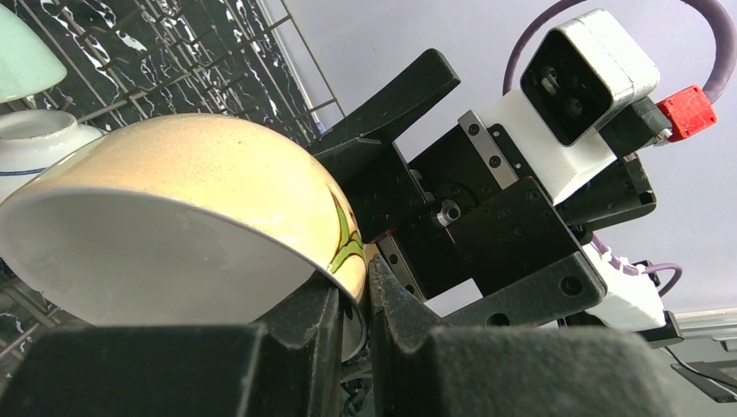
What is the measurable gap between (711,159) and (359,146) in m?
0.770

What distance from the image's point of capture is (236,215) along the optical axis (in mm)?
84

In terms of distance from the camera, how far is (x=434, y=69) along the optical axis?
18.1cm

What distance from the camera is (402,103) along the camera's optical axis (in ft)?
0.599

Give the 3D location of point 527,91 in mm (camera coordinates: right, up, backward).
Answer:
(81, 59, -182)

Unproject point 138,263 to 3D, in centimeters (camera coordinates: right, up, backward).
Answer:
(-9.1, -2.1, -15.2)

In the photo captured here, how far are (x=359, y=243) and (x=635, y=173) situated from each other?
0.178 metres

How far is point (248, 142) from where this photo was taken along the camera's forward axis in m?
0.102

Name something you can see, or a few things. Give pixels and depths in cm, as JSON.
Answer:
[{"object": "bowl", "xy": [200, 174], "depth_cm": 8.9}]

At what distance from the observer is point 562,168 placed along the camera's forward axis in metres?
0.176

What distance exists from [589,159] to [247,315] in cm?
17.2

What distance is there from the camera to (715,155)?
645mm

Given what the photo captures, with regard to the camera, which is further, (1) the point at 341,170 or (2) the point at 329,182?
(1) the point at 341,170

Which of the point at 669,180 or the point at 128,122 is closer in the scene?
the point at 128,122

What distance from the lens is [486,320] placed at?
6.36 inches

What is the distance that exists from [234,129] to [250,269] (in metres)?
0.080

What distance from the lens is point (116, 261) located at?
14.6 centimetres

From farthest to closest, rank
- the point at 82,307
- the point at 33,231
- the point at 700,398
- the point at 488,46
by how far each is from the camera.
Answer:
the point at 700,398
the point at 488,46
the point at 82,307
the point at 33,231
